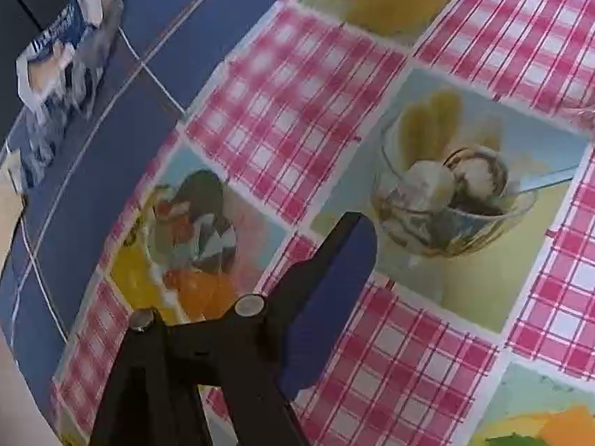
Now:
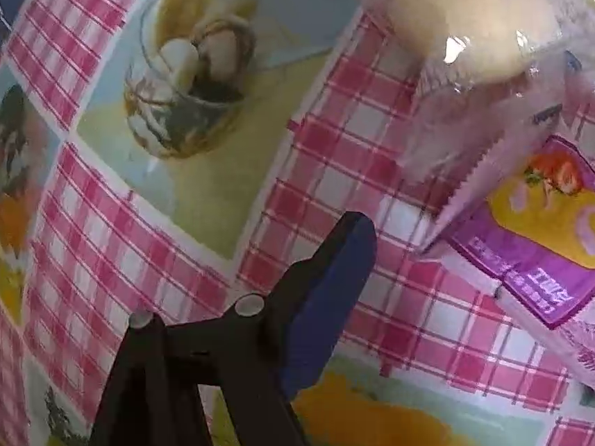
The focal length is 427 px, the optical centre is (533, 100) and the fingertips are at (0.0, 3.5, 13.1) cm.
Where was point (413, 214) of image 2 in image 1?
out of view
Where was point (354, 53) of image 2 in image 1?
[590, 181]
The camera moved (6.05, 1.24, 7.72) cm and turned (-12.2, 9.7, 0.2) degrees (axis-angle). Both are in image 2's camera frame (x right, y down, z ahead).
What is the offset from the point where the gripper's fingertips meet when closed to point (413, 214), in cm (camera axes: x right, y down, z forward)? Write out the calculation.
Same point in image 1: out of view, so can't triangulate
Depth by eye: about 13.7 cm
Right of the camera: about -4.1 cm
Down from the camera: about 3.9 cm
From the fingertips = (right, down, depth) - fingertips = (-4.1, 3.9, 13.7) - (0.0, 3.5, 13.1) = (-4.1, 0.4, 0.6) cm
If I closed now, would that point be between the fingertips? maybe
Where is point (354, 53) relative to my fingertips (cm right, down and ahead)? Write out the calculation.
Same point in image 1: (590, 181)
Lens distortion: too large to triangulate
Depth by eye: about 15.2 cm
Right of the camera: about -6.8 cm
Down from the camera: about -1.8 cm
From the fingertips = (right, down, depth) - fingertips = (-6.8, -1.8, 15.2) - (0.0, 3.5, 13.1) = (-6.8, -5.3, 2.1) cm
If I closed now, would that point be between the fingertips? no
